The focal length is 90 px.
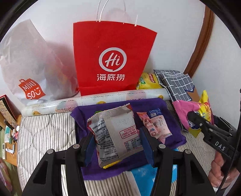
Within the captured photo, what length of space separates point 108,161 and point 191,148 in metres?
0.373

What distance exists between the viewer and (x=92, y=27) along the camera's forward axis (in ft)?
0.514

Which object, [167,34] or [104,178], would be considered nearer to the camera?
[104,178]

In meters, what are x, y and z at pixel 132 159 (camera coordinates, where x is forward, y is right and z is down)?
(0.224, 0.038, 0.150)

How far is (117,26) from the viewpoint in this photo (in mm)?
168

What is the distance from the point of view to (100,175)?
16.3 cm

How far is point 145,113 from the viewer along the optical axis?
316mm

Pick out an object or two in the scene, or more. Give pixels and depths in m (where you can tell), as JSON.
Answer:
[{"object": "red paper bag", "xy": [111, 60], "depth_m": 0.252}, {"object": "silver snack packet", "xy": [116, 133], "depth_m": 0.102}, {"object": "purple fabric bin", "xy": [166, 118], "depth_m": 0.317}, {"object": "yellow packet", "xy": [149, 81], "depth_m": 0.407}, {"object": "white MINISO bag", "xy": [30, 72]}, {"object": "rolled sheet", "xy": [105, 98], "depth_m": 0.296}]

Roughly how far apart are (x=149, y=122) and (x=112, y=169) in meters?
0.180

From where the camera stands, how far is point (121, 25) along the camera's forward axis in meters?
0.167

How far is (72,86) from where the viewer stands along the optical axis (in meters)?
0.318

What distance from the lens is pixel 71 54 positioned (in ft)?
0.925

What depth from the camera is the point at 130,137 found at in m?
0.102

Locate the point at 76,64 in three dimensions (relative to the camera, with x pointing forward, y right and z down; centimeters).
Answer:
(23.1, -12.5, -11.7)

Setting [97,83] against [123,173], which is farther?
[97,83]

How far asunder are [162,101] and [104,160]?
0.333 m

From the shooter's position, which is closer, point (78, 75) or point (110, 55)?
point (110, 55)

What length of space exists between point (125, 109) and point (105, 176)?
0.174 metres
